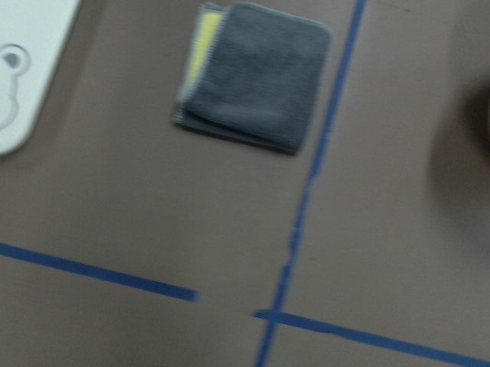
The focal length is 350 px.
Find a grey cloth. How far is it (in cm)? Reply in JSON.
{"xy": [257, 77], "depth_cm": 32.6}
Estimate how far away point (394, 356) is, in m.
0.321
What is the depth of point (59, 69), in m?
0.322
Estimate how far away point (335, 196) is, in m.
0.332
